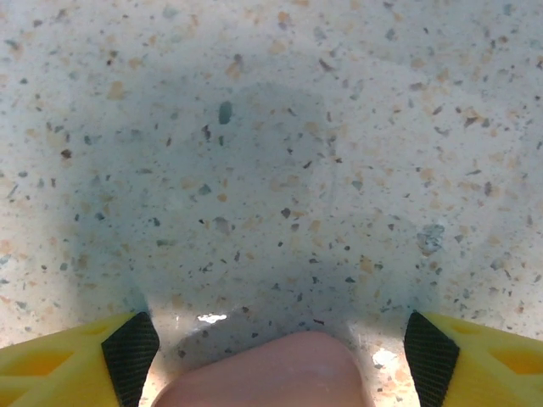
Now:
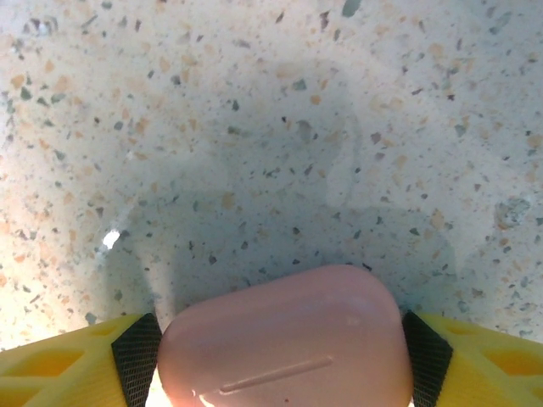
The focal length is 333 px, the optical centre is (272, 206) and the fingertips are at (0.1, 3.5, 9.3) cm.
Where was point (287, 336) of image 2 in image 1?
out of view
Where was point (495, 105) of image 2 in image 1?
[380, 155]
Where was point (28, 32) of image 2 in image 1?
out of view
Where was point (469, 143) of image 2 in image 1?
[369, 193]
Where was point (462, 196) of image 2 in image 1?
[381, 238]
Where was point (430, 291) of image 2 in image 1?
[384, 326]
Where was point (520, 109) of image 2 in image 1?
[403, 152]
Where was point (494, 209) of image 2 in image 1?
[413, 240]
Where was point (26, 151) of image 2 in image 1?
out of view
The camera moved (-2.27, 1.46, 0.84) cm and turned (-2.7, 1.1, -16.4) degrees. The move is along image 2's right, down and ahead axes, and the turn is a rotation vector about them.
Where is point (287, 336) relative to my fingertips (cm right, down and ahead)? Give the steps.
Match in image 1: out of view, so can't triangulate
Depth ≈ 7.1 cm
Right of the camera = (x - centre x) × depth / focal length = (287 - 272) × 7.1 / 333 = 0.3 cm
Down from the camera = (y - centre y) × depth / focal length = (336 - 206) × 7.1 / 333 = 2.8 cm
From the fingertips = (right, down, depth) - fingertips = (0.3, 2.8, 7.1) - (0.1, 3.5, 9.3) = (0.2, -0.7, -2.2) cm
Between the fingers? maybe
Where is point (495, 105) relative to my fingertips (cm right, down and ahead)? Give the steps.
Match in image 1: (380, 155)
Lens distortion: small
With the camera's turn undone = (380, 155) rotated by (2.7, -1.1, 16.4) degrees = (386, 171)
Parallax in x = 386 - 495 = -109 px
Pixels from centre = 386 - 272 = 114 px
Depth = (focal length × move right - pixels from centre × move ahead) / parallax = (333 × (-2.27) - 114 × 0.84) / (-109) = (-755.91 - 95.76) / (-109) = -851.67 / (-109) = 7.8 cm
Right of the camera = (x - centre x) × depth / focal length = (495 - 272) × 7.8 / 333 = 5.2 cm
Down from the camera = (y - centre y) × depth / focal length = (105 - 206) × 7.8 / 333 = -2.4 cm
From the fingertips = (right, down, depth) - fingertips = (5.2, -2.4, 7.8) - (0.1, 3.5, 9.3) = (5.1, -5.9, -1.5) cm
Between the fingers? no
